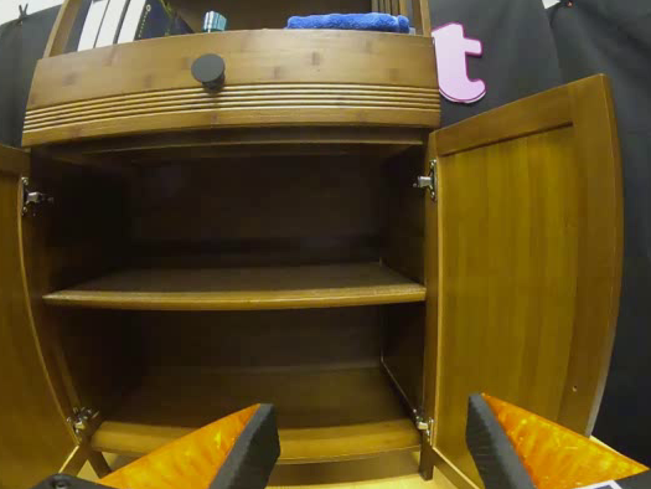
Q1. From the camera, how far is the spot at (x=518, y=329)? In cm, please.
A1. 33.7 cm

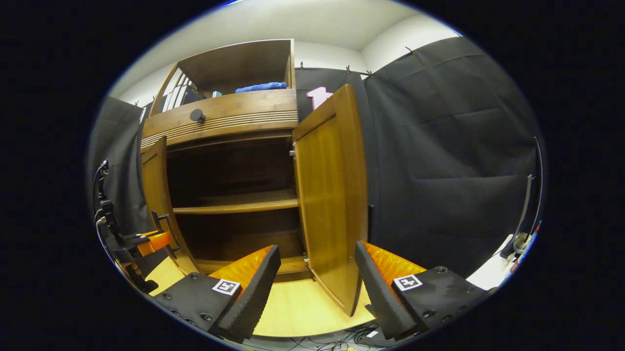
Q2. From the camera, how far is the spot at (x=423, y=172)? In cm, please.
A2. 76.7 cm

